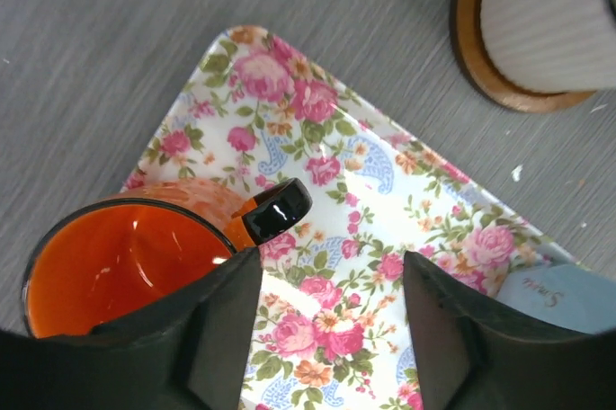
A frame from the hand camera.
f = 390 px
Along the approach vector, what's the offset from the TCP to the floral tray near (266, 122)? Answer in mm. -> 100 mm.
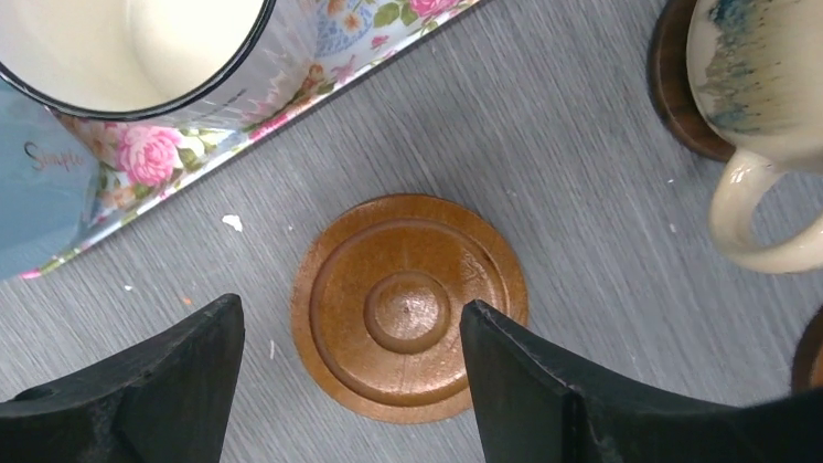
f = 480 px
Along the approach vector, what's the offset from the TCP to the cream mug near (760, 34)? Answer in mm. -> 58 mm.
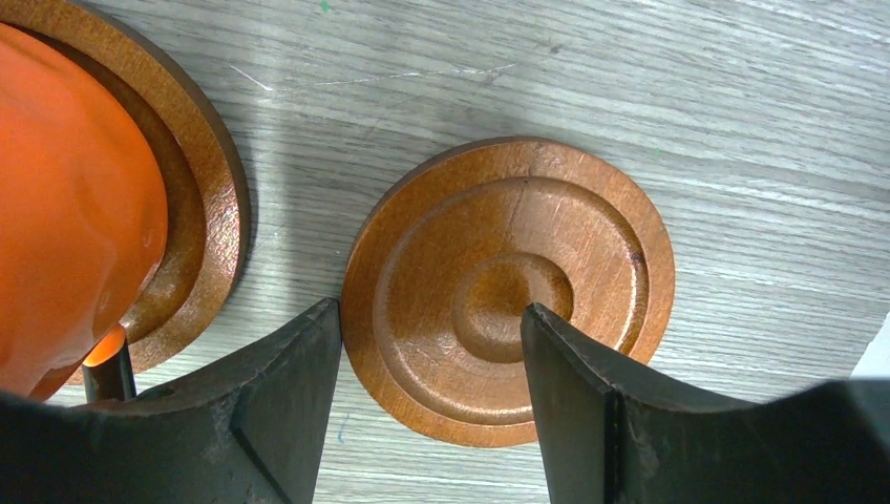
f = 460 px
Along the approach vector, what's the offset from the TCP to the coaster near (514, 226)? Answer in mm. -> 15 mm.
